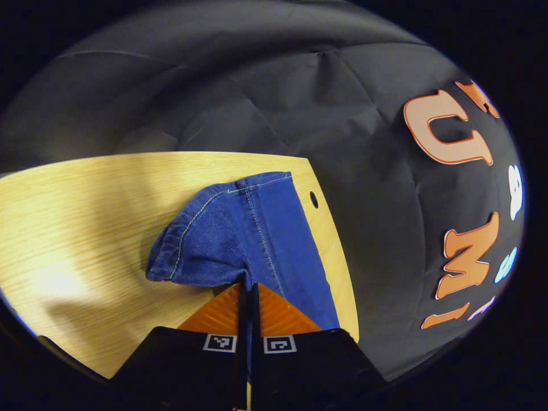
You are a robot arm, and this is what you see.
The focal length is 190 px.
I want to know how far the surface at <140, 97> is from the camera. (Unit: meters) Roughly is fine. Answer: 0.38 m.
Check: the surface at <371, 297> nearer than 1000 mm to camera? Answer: Yes.
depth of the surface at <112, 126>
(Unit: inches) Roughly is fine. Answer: 16 in.
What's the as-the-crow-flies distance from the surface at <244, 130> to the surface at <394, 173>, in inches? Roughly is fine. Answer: 24 in.
